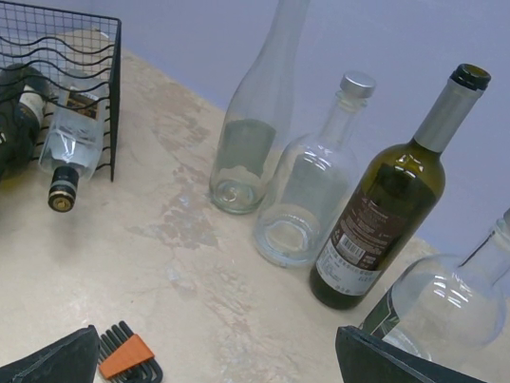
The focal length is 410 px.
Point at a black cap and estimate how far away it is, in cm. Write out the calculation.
Pixel: (469, 75)
Edges: (456, 69), (487, 85)
Size in the image = sqrt((487 - 456)^2 + (85 - 69)^2) = 35 px
Real size ≈ 2.7 cm
Distance from the camera = focal length * real size / size in the image = 410 * 2.7 / 35 = 31.6 cm
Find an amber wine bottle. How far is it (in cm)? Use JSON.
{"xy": [5, 128], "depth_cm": 49.4}
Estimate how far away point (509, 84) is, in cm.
49.2
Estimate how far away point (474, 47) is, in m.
0.499
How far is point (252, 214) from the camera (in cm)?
59.5
